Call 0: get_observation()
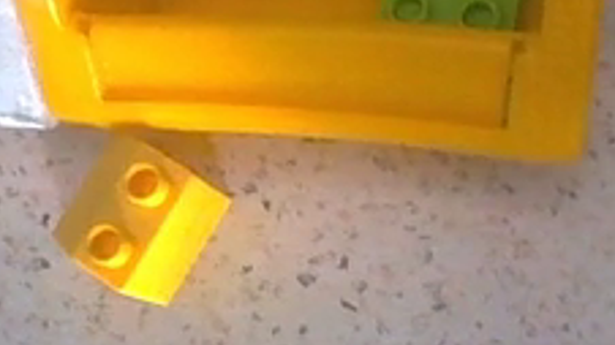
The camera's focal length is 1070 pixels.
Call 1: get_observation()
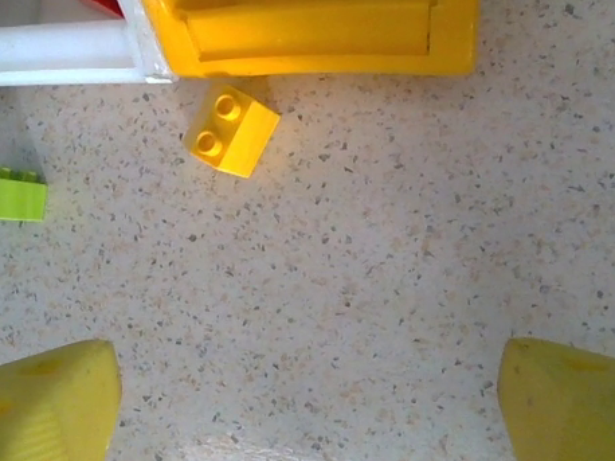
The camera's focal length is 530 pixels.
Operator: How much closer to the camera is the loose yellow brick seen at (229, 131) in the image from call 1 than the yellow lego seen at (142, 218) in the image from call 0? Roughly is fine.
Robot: 3 cm
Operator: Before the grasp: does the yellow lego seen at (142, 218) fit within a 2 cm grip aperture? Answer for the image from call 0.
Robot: no
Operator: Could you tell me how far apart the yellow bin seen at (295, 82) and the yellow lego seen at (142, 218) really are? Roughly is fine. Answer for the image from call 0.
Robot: 5 cm
